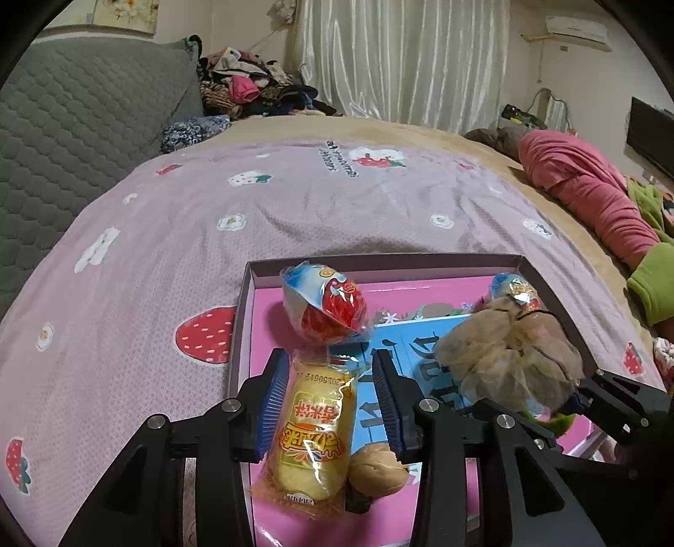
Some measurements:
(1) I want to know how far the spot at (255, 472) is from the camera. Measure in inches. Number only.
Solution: 4.8
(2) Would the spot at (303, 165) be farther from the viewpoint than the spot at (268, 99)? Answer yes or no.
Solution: No
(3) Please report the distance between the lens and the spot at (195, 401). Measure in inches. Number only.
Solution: 5.9
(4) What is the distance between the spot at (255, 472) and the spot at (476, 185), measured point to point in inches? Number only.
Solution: 23.4
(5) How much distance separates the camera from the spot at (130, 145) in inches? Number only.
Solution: 20.9
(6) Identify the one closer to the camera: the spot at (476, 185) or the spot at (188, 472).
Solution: spot at (188, 472)
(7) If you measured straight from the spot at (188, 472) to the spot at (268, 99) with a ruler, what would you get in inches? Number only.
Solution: 65.9
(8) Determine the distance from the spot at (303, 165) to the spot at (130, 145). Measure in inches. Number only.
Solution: 24.5
